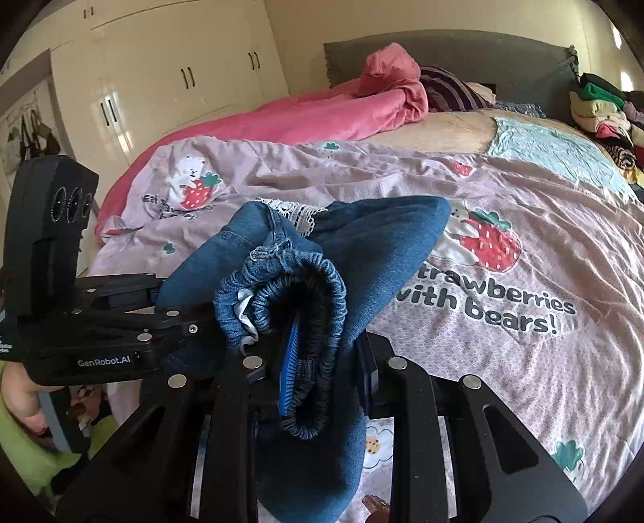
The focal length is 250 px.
### Give the pixel coordinates of an elastic waistband. Answer "absent" if you can't see it.
(317, 306)

